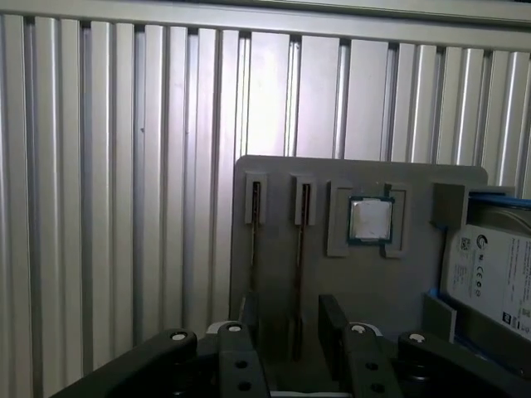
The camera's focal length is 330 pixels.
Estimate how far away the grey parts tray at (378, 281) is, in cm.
27.1
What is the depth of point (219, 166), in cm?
25.7
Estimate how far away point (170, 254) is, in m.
0.262
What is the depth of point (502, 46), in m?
0.261
